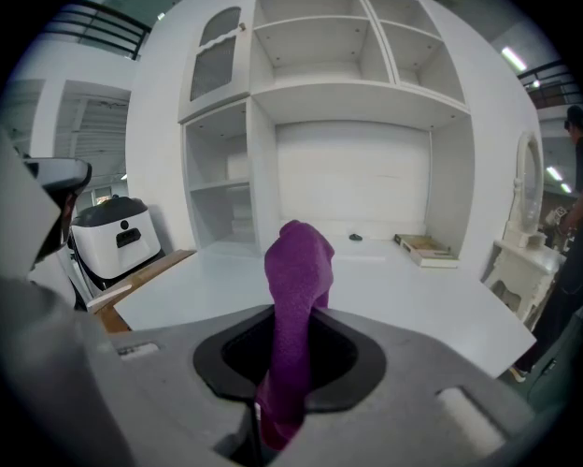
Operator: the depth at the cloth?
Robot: around 9.1 centimetres
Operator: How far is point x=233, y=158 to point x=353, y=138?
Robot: around 54.3 centimetres
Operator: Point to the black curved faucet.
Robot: not in this picture
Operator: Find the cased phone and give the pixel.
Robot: no cased phone visible
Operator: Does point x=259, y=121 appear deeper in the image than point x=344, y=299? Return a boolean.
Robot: true
